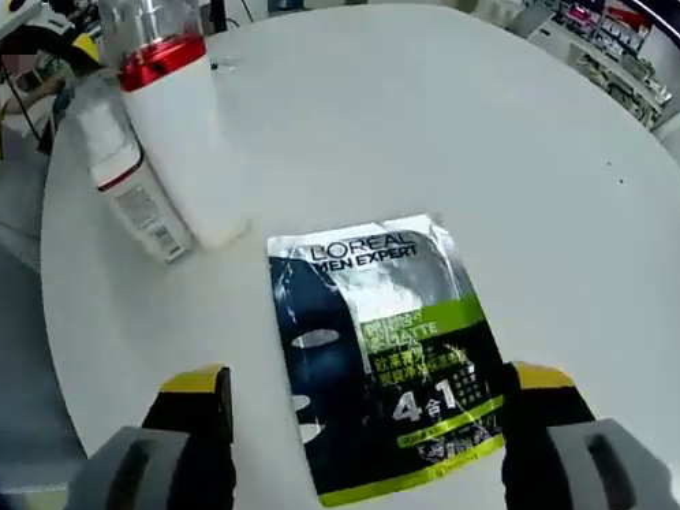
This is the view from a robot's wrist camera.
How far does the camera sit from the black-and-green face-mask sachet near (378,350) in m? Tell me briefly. About 0.142 m.
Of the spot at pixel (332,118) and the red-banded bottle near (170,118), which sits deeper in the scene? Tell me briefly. The spot at pixel (332,118) is the more distant one.
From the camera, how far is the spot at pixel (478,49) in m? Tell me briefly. The depth is 0.406 m.
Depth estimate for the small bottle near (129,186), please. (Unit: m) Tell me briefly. Maybe 0.106 m.
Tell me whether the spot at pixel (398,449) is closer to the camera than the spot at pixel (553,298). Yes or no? yes
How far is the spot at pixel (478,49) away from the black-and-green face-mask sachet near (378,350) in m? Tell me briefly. approx 0.573 m
